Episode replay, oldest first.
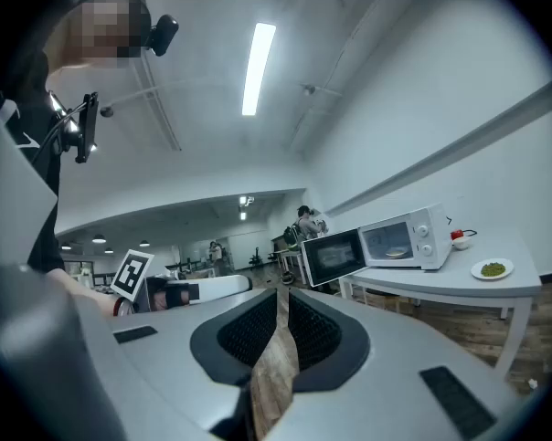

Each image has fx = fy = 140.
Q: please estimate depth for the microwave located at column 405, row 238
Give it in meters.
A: 0.65
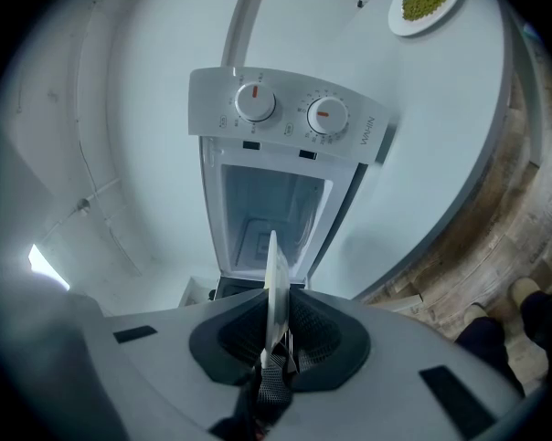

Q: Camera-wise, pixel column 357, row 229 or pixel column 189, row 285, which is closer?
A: pixel column 357, row 229
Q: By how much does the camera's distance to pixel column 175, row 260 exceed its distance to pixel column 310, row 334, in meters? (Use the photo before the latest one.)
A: 3.93
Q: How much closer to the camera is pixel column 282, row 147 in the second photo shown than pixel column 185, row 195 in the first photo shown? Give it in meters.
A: 2.21
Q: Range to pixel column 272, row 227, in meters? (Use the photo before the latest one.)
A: 4.66
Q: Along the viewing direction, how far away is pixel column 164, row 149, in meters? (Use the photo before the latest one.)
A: 2.32
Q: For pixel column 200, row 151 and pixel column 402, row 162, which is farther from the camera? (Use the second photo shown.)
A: pixel column 200, row 151
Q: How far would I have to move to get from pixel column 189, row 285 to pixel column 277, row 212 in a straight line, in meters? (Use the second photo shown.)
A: 2.53
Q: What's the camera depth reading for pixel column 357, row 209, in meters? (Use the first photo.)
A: 2.06
